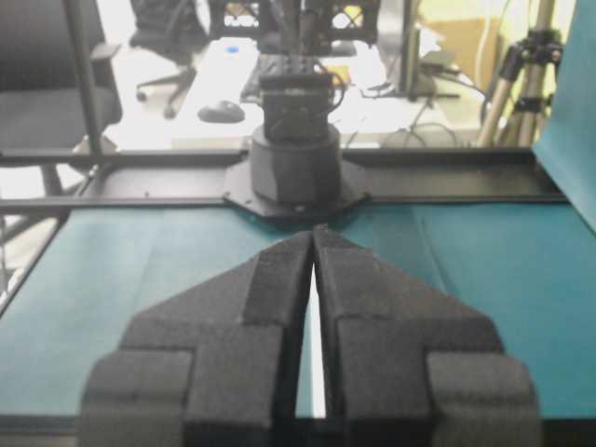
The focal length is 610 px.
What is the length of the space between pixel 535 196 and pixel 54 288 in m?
0.60

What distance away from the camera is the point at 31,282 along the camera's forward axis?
0.64 meters

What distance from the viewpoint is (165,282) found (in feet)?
2.08

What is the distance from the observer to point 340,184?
2.541 feet

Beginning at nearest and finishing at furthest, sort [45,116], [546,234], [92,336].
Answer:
[92,336]
[546,234]
[45,116]

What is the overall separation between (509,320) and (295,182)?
0.28 meters

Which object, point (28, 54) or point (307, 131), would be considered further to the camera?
point (28, 54)

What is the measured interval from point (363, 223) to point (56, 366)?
38.6 cm

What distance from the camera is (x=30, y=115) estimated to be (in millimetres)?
1613

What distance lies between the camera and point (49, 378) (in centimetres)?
51.4

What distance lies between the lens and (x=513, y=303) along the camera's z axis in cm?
60.7

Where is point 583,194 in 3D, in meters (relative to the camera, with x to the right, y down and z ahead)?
(0.351, -0.046, 0.733)

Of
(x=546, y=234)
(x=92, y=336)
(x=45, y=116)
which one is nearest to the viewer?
(x=92, y=336)

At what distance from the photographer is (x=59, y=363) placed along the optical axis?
1.739 ft

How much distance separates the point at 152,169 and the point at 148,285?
0.30 meters

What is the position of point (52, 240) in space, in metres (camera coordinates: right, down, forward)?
(-0.283, 0.010, 0.709)

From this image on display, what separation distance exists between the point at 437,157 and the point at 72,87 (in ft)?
4.33

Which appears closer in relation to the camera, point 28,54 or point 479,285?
point 479,285

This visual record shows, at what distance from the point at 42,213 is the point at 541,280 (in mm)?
603

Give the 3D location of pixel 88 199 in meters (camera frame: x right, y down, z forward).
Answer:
(-0.267, -0.042, 0.784)

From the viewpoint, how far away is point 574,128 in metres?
0.74

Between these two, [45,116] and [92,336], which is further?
[45,116]

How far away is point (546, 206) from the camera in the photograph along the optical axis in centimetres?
78.6
